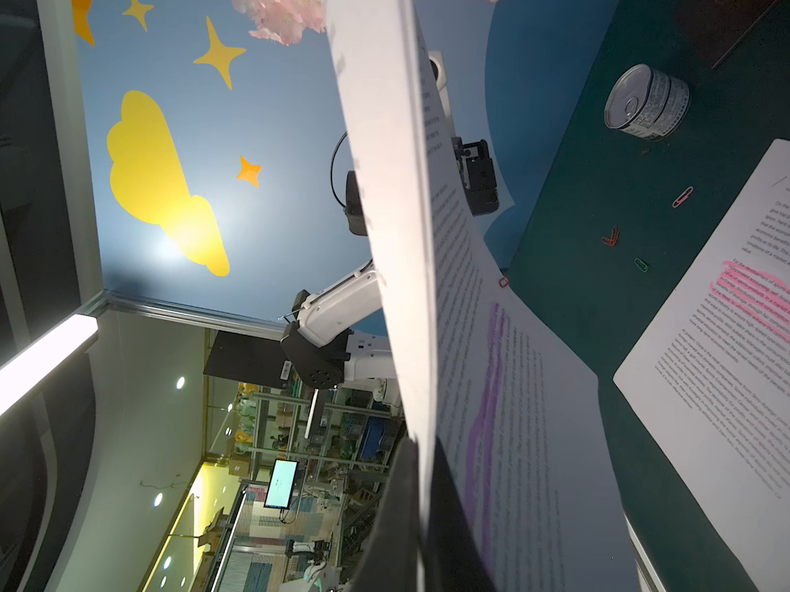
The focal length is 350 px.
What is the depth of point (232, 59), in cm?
67.0
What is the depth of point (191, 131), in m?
0.722
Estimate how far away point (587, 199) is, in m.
0.600
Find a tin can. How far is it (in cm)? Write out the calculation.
Location: (646, 106)
Opposite edges: (612, 89), (681, 119)
Span in pixels = √((681 − 612)² + (119 − 89)²) = 75 px
Physical span ≈ 9.4 cm
Depth = focal length × physical span ÷ span in pixels = 350 × 9.4 ÷ 75 = 43.9 cm
